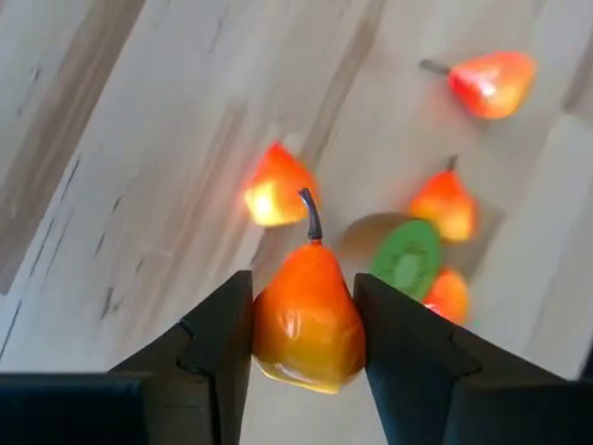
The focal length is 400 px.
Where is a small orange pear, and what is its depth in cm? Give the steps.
Position in the image: (444, 203)
Edges: (428, 181), (476, 229)
Span in pixels = √((476 - 428)² + (229 - 181)²) = 68 px
True span ≈ 3.1 cm
Depth = focal length × true span / span in pixels = 400 × 3.1 / 68 = 18.2 cm
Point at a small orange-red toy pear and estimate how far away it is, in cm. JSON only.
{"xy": [308, 318], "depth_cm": 8.7}
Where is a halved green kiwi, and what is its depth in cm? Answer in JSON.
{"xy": [405, 255], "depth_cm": 16.9}
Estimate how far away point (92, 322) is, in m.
0.17
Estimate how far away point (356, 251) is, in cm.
17.6
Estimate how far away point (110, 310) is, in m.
0.17
